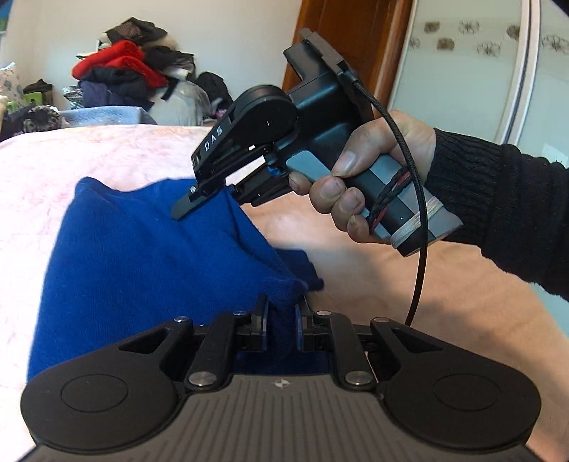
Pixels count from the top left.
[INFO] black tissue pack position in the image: Not visible.
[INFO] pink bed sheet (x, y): 71,160
